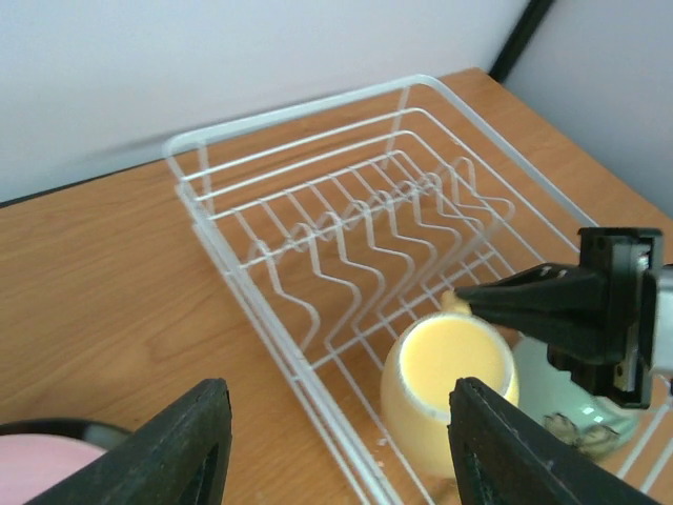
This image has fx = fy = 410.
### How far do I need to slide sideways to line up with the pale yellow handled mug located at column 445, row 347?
The lateral move that lines the hand up with the pale yellow handled mug is 5.5 cm to the right.

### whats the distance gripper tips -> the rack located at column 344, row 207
The distance from the fingertips to the rack is 38.7 cm.

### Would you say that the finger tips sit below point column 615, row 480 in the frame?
No.

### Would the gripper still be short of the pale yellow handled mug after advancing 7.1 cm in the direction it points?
Yes

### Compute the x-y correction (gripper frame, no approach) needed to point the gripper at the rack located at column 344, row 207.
In the end effector's frame, pointing the fingers straight at the rack located at column 344, row 207 calls for a shift of 0.7 cm to the right and 7.8 cm down.

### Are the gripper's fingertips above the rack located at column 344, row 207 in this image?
No.

